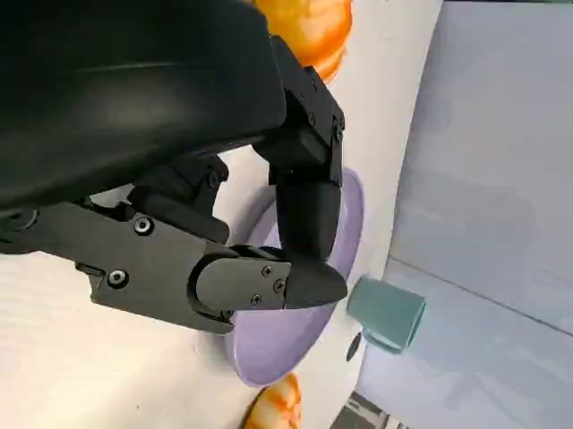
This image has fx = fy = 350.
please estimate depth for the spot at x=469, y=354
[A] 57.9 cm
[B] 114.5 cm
[A] 57.9 cm
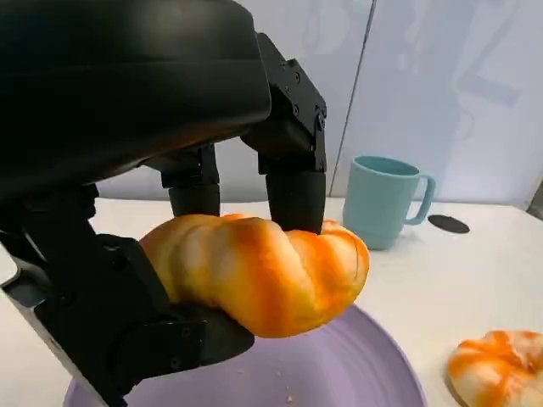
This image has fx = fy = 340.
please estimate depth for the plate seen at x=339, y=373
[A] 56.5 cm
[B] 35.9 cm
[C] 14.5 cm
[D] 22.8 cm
[D] 22.8 cm
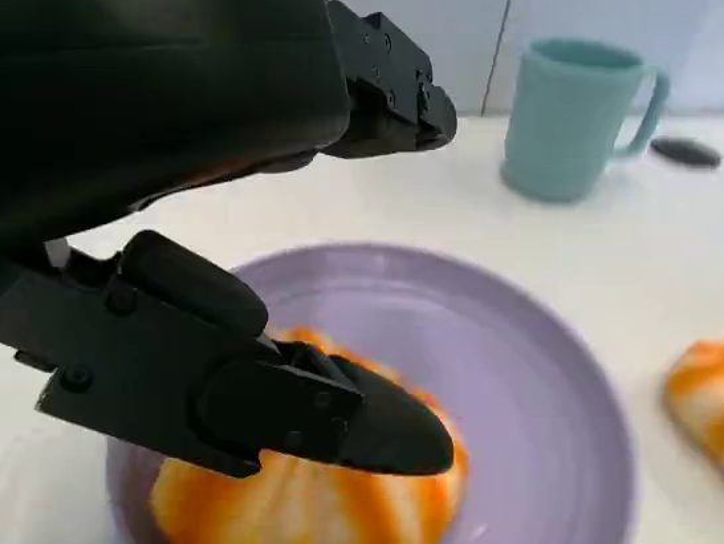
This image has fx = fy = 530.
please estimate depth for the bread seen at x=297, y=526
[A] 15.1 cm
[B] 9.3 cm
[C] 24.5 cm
[A] 15.1 cm
